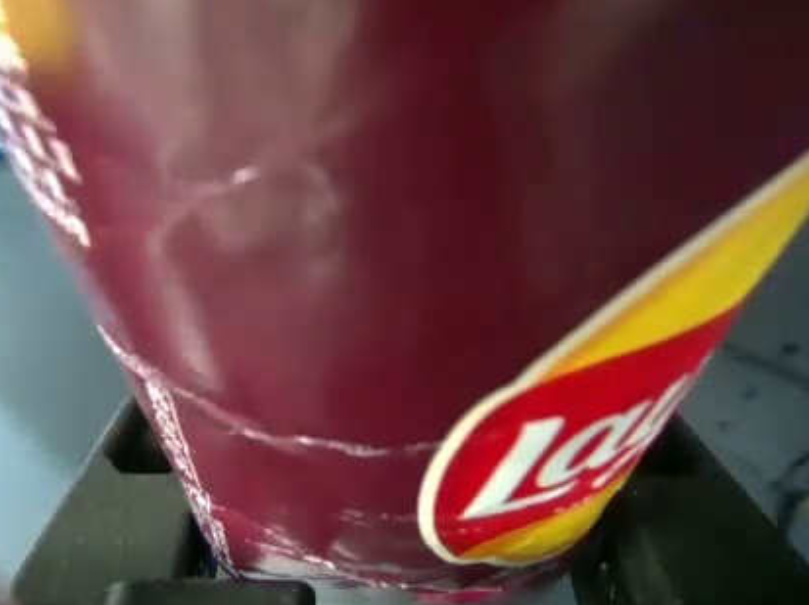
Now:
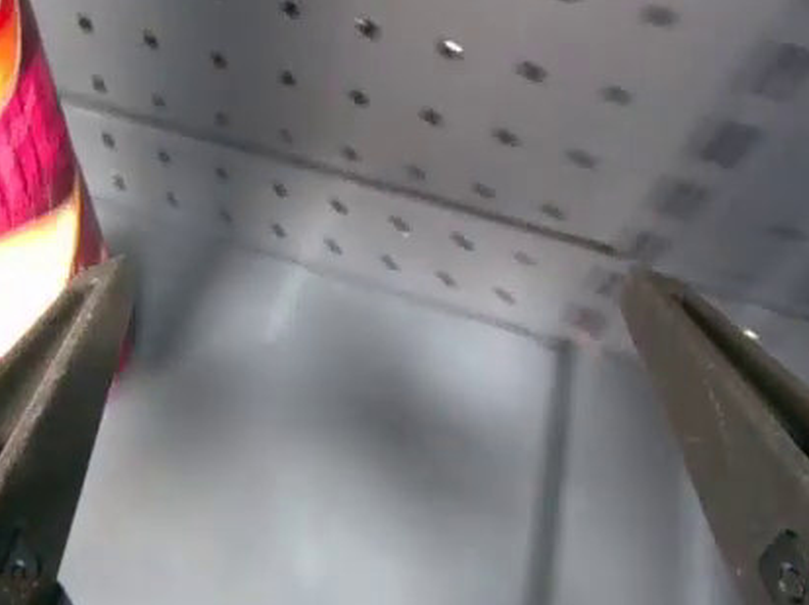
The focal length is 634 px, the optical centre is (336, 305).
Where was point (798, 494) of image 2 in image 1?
on the gripper
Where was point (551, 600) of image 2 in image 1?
out of view
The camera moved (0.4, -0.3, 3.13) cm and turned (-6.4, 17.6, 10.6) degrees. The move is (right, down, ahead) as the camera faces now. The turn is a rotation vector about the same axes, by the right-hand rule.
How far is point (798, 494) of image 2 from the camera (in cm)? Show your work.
Same point in image 1: it moves with the camera, so can't triangulate
Depth ≈ 7.5 cm
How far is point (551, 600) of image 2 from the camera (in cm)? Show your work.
Same point in image 1: out of view, so can't triangulate
Depth ≈ 20.4 cm
